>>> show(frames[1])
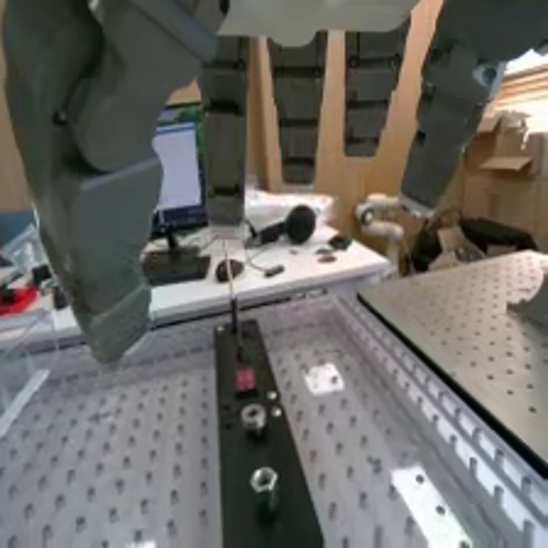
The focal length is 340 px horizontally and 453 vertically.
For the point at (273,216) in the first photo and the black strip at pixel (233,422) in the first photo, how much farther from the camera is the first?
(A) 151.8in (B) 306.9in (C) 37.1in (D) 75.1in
C
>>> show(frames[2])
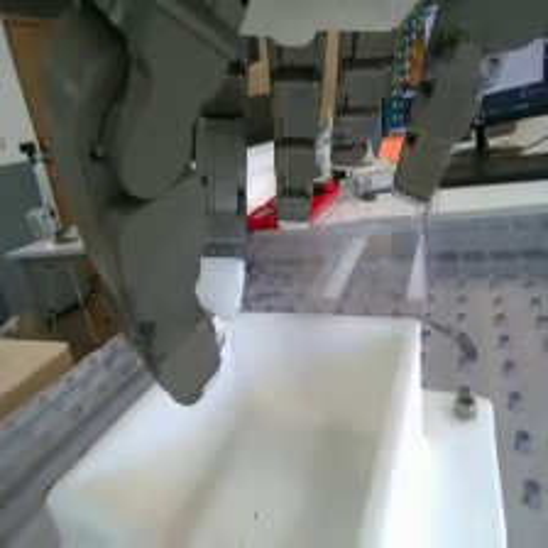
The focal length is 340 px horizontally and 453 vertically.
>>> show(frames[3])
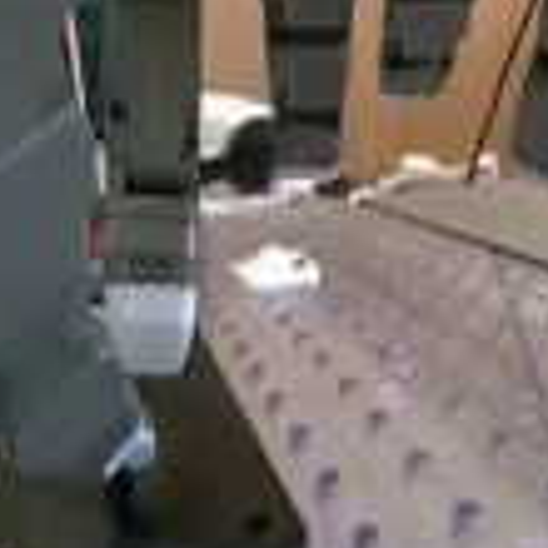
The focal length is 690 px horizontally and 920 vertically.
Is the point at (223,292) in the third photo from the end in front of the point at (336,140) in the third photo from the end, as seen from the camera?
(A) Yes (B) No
A
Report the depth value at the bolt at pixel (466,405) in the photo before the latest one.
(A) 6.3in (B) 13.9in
A
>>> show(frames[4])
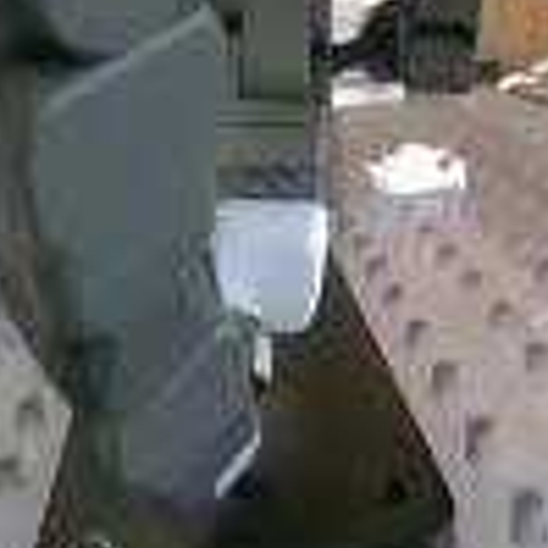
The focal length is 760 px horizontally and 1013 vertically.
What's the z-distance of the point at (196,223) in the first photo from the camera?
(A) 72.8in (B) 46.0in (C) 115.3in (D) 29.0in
B
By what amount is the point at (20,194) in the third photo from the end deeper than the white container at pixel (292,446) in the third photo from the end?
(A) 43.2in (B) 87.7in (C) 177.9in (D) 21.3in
B
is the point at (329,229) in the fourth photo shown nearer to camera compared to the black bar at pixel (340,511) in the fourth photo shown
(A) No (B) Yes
A
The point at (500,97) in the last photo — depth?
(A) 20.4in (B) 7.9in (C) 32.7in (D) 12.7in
A
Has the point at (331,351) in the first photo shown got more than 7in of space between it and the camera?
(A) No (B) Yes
B
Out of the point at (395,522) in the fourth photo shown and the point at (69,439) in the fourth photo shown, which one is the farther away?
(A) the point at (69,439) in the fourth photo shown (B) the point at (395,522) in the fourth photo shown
A
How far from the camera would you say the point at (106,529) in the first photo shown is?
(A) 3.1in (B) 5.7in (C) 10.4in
C
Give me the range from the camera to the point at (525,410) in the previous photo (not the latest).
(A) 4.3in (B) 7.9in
B
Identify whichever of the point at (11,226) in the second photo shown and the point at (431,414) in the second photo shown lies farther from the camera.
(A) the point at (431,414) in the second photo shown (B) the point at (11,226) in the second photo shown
B
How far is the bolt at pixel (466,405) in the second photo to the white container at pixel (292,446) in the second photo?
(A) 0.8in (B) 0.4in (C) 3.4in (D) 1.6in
C
